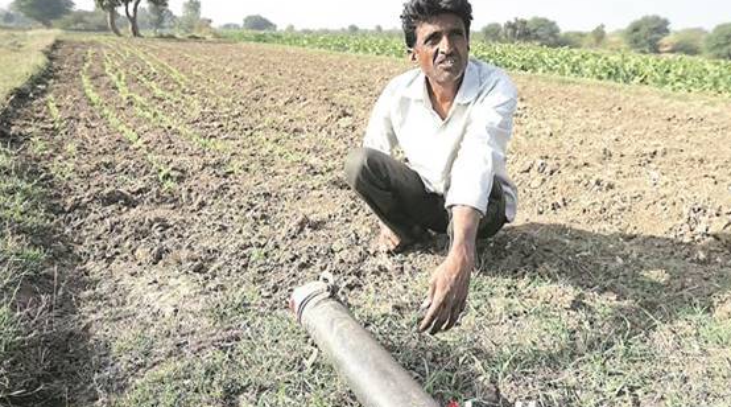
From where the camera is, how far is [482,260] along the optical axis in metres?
2.65

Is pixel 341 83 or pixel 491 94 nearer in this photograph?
pixel 491 94

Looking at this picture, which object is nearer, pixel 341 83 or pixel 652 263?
pixel 652 263

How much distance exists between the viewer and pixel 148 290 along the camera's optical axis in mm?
2613

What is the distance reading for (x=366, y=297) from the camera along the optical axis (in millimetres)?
2404

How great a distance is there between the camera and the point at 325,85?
9852mm

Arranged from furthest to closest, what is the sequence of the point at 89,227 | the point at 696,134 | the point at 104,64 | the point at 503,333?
1. the point at 104,64
2. the point at 696,134
3. the point at 89,227
4. the point at 503,333

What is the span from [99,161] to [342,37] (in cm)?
2842

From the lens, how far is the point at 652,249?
284 cm

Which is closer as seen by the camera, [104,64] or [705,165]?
[705,165]

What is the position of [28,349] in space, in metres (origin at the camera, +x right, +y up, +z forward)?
(-1.35, -0.58, 2.12)

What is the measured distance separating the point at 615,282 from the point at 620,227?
2.64ft

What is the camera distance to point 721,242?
9.34ft

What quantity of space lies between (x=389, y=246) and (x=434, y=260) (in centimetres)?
26

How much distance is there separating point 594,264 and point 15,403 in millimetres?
2596

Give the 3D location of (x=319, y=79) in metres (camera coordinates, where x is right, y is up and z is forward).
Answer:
(-0.93, 2.56, 10.74)

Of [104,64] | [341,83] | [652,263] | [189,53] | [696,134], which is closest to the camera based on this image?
[652,263]

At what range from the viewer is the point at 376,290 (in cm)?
248

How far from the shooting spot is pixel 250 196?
3810mm

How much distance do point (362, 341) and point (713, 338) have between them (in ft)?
4.67

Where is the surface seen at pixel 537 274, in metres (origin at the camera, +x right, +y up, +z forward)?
(0.85, -0.35, 2.50)

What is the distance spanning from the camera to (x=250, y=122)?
20.8ft

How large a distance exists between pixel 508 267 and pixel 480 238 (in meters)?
0.22
